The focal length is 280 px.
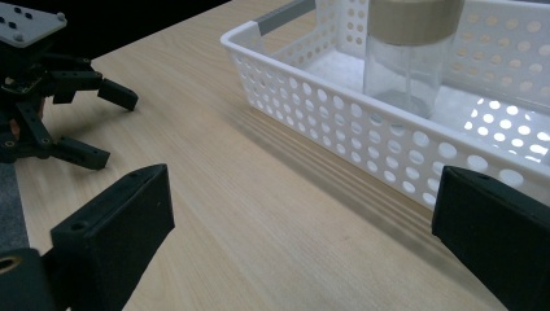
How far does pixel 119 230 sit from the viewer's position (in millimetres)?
66

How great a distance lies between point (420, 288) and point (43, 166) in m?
0.346

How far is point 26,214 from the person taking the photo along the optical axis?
242 millimetres

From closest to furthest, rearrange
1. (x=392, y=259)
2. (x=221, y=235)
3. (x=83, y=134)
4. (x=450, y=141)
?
(x=450, y=141)
(x=392, y=259)
(x=221, y=235)
(x=83, y=134)

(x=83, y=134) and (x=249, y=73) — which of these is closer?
(x=249, y=73)

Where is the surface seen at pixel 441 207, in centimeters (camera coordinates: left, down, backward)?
(-5.4, 1.7, -9.0)

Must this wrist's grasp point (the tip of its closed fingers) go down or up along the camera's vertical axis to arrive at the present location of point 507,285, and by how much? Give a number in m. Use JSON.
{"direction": "down", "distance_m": 0.026}

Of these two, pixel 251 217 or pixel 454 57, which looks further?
pixel 454 57

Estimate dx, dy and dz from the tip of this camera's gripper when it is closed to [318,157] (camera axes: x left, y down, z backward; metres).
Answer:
(-0.028, -0.005, -0.123)

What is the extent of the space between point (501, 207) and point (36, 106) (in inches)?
13.01

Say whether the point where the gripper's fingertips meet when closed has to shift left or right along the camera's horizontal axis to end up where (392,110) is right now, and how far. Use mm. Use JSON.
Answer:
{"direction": "right", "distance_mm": 54}

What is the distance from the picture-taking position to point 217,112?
0.305 metres

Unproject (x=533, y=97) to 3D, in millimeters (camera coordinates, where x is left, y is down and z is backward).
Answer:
(-216, -48, -233)

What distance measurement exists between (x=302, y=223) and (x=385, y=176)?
2.59 inches

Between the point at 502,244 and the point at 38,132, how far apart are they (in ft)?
0.990

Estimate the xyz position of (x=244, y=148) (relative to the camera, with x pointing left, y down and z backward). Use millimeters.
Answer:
(27, -6, -258)

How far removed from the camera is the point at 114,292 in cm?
6.4

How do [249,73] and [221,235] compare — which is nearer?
[221,235]

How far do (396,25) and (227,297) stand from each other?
0.668 ft

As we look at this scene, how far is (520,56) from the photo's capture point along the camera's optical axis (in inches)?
8.92

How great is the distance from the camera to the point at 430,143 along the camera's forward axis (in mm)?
147

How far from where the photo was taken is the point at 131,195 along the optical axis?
0.071m

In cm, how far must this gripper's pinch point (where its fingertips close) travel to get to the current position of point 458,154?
8.5

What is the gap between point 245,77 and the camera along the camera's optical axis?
0.264 metres

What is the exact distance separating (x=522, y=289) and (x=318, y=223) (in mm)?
131

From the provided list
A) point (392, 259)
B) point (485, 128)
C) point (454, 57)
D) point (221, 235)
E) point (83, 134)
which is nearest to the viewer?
point (392, 259)

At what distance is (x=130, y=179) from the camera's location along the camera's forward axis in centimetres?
7.9
